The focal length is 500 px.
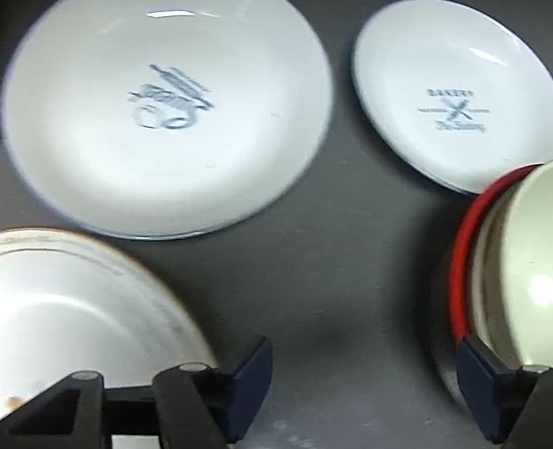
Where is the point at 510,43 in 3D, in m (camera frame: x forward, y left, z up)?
(0.354, -0.182, 0.147)

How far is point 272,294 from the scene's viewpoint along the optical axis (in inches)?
11.22

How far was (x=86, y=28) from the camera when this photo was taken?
300 mm

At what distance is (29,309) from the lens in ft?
0.809

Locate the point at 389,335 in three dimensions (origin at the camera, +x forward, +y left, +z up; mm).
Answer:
(286, -65, -65)

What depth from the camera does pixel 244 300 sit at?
0.921 ft

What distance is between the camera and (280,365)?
27.1 cm

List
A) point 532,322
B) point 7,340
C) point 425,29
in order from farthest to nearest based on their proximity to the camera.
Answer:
point 425,29 > point 532,322 > point 7,340

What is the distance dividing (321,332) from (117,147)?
16.4 centimetres

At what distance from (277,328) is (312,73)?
0.155m

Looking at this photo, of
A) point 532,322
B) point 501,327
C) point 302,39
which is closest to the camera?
point 501,327

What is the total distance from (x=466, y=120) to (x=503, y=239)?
0.177 m

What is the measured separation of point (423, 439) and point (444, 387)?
0.035 metres

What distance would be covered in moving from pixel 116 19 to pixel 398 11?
0.657 ft

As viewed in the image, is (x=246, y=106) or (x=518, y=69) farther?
(x=518, y=69)

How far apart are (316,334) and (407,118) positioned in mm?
162

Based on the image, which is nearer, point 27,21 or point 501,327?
point 501,327

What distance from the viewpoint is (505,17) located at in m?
0.409

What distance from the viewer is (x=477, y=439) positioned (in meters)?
0.270

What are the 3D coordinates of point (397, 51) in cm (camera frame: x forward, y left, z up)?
(34.3, -8.4, 12.6)

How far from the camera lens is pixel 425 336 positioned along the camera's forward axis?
0.289 m

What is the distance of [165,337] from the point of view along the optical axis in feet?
0.800

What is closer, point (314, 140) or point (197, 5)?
point (314, 140)
